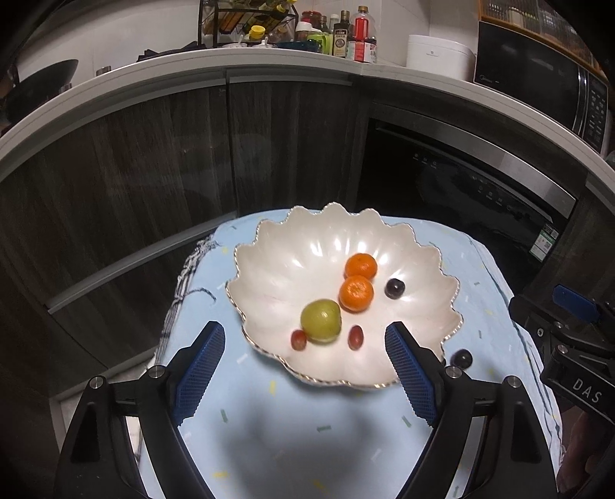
Pixel <162, 425> sits 46 millimetres from the camera.
Going straight from pixel <128, 385> to pixel <109, 287> covers 535 millimetres.
The camera is separated from pixel <399, 123> by 503 millimetres.
A string stretched from pixel <171, 88> to pixel <399, 123> would measure 537 millimetres.
Of pixel <171, 88> and pixel <128, 385>, nearest the camera position is pixel <128, 385>.
The camera is separated from pixel <417, 229> by 451 millimetres.
Straight-line distance, pixel <331, 317> to pixel <162, 425>: 206 millimetres.
